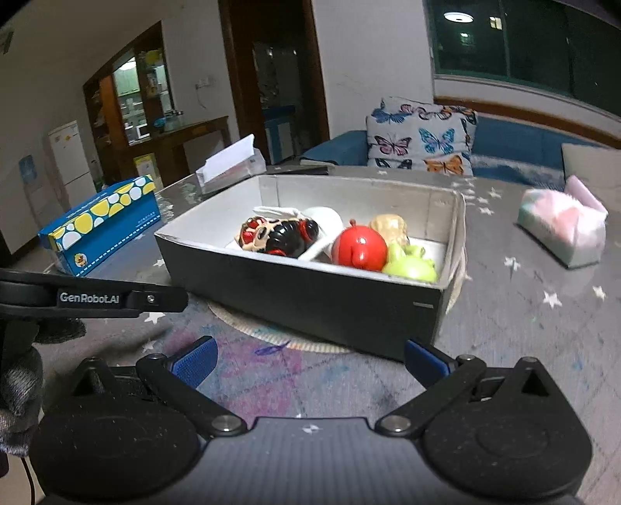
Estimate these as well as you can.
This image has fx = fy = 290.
i need the depth for point column 247, row 433
1. 0.08 m 2. 0.05 m 3. 0.04 m
2
How far away from the viewer does point column 400, row 106 sit?
1. 2.54 m 2. 4.26 m 3. 0.91 m 4. 1.52 m
4
From where the camera stands, is point column 266, row 397 or point column 463, row 45 closer?
1. point column 463, row 45 2. point column 266, row 397
2
How far away does point column 222, row 42 sit from the point where this was shot?
1. 1.89 m 2. 3.84 m 3. 7.81 m
1
Camera distance of point column 311, row 23?
1. 1.55 m 2. 0.70 m 3. 1.04 m
1
